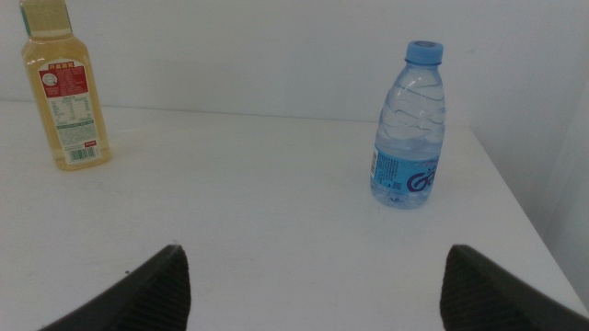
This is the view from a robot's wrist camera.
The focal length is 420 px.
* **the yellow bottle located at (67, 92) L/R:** Left
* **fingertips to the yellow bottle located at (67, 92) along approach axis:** 33 cm
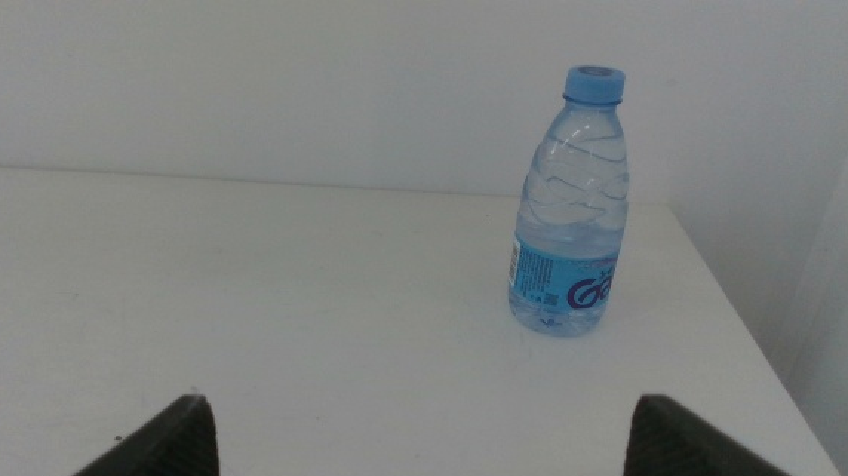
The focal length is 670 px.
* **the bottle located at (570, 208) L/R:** Right
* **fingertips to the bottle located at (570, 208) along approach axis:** 28 cm
